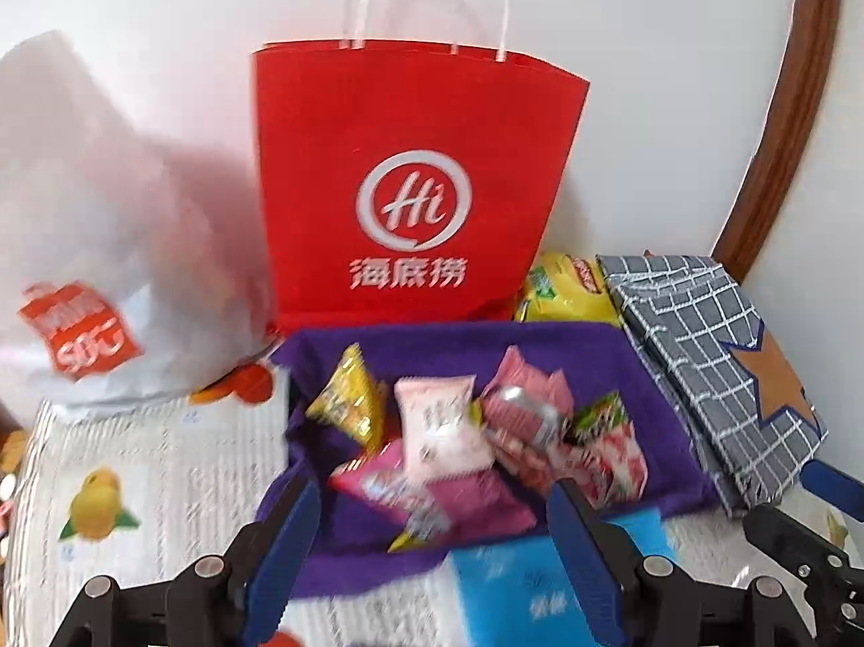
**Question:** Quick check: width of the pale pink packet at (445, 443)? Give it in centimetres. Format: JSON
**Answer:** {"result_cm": 4.5}

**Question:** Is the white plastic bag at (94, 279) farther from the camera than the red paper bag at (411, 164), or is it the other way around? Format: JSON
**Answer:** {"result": "red paper bag"}

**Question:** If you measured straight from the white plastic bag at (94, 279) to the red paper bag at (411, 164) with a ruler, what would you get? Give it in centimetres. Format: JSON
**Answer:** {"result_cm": 23.2}

